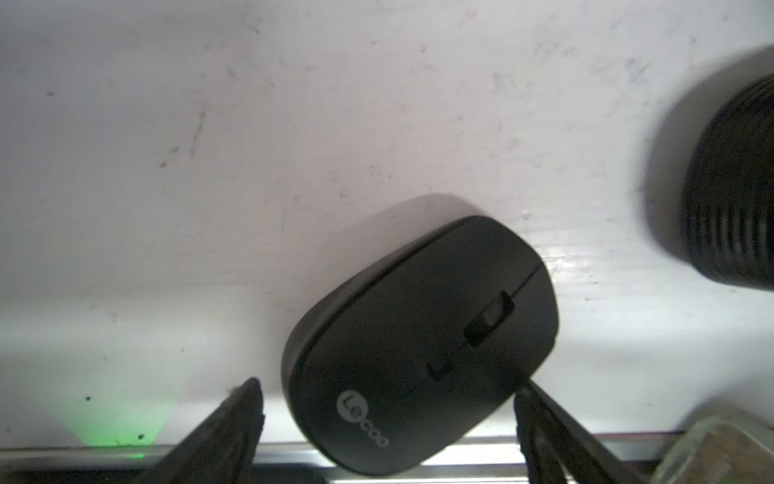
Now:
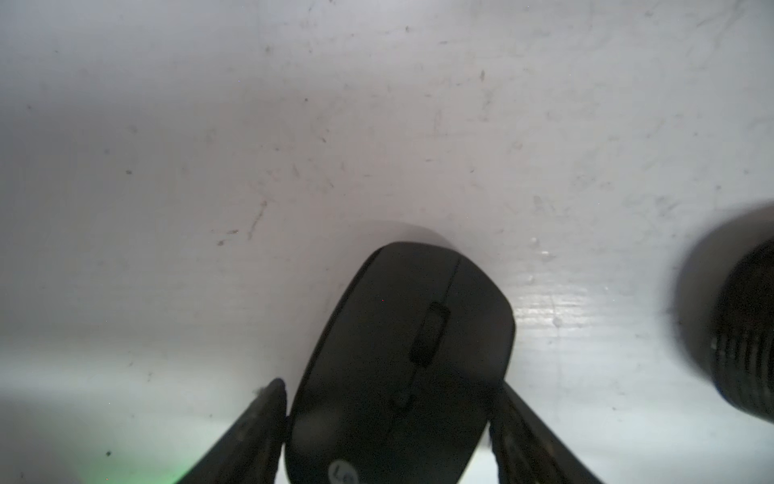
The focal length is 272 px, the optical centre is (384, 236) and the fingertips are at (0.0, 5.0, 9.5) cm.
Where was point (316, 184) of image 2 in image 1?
[255, 84]
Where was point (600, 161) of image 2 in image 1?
[562, 24]
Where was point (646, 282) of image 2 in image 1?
[616, 158]
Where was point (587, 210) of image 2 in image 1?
[551, 84]
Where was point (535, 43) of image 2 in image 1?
out of view
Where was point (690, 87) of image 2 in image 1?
out of view
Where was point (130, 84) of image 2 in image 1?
out of view
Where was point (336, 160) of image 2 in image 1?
[274, 56]
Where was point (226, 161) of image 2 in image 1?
[153, 68]
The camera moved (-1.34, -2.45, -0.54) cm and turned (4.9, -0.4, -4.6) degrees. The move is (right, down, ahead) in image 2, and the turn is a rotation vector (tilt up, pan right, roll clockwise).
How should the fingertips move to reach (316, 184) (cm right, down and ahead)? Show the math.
Match in image 1: (255, 84)
Lens distortion: small
Corrected for the turn = (255, 84) rotated by (-4.9, 0.4, 4.6) degrees = (274, 104)
Parallax in y = 104 - 184 = -80 px
Pixels from centre = 104 - 236 = -132 px
Depth = (focal length × move down - pixels from centre × move ahead) / parallax = (272 × (-2.45) - (-132) × (-0.54)) / (-80) = (-666.4 - 71.28) / (-80) = -737.68 / (-80) = 9.2 cm
Right of the camera ≈ -2.3 cm
Down from the camera ≈ -1.6 cm
From the fingertips = (right, down, depth) - fingertips = (-2.3, -1.6, 9.2) - (0.0, 5.0, 9.5) = (-2.3, -6.6, -0.3) cm
If I closed now, would that point be between the fingertips? no
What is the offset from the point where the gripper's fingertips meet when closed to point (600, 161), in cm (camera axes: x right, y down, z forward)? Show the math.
Match in image 1: (562, 24)
Lens distortion: small
Corrected for the turn = (562, 24) rotated by (-4.9, 0.4, 4.6) degrees = (569, 72)
Parallax in y = 72 - 161 = -89 px
Pixels from centre = 72 - 236 = -164 px
Depth = (focal length × move down - pixels from centre × move ahead) / parallax = (272 × (-2.45) - (-164) × (-0.54)) / (-89) = (-666.4 - 88.56) / (-89) = -754.96 / (-89) = 8.5 cm
Right of the camera = (x - centre x) × depth / focal length = (600 - 384) × 8.5 / 272 = 6.8 cm
Down from the camera = (y - centre y) × depth / focal length = (161 - 236) × 8.5 / 272 = -2.3 cm
From the fingertips = (right, down, depth) - fingertips = (6.8, -2.3, 8.5) - (0.0, 5.0, 9.5) = (6.8, -7.3, -1.0) cm
If I closed now, would that point be between the fingertips? no
